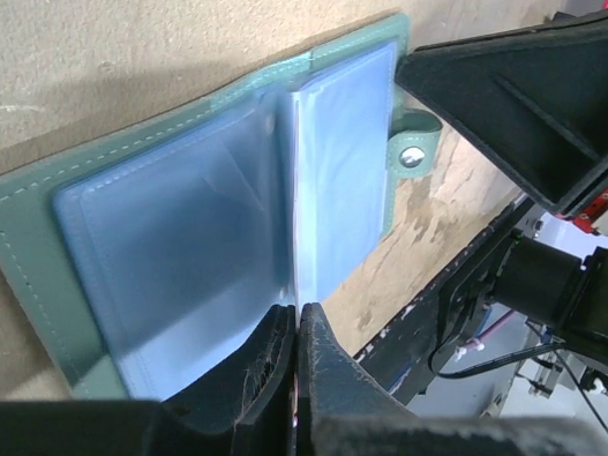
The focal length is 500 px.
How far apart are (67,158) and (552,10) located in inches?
12.87

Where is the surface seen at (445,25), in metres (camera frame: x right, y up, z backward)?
(0.064, 0.091, -0.220)

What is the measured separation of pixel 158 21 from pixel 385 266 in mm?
189

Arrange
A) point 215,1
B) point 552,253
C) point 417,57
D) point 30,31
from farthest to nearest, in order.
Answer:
point 552,253 → point 417,57 → point 215,1 → point 30,31

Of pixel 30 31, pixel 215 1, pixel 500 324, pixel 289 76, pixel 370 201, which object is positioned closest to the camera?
pixel 30 31

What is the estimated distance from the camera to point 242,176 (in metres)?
0.153

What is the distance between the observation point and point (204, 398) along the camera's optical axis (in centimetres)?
7.7

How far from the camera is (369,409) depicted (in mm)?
75

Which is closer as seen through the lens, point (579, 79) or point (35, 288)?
point (35, 288)

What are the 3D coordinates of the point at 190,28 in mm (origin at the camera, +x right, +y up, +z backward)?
(-28, 49, -123)

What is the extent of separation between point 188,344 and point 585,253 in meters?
0.371

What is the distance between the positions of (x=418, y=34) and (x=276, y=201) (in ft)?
0.320

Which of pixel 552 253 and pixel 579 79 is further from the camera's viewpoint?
pixel 552 253

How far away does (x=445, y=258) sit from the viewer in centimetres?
34.9

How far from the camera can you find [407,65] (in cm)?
18.7

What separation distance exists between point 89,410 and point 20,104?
88mm

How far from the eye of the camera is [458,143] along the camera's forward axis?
0.284 metres

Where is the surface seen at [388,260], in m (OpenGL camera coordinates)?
(0.047, -0.018, -0.273)

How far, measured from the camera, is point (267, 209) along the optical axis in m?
0.168

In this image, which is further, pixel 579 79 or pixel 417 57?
pixel 417 57

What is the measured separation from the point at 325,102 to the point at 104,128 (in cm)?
7.2

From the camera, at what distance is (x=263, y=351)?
0.101 metres

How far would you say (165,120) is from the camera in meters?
0.124
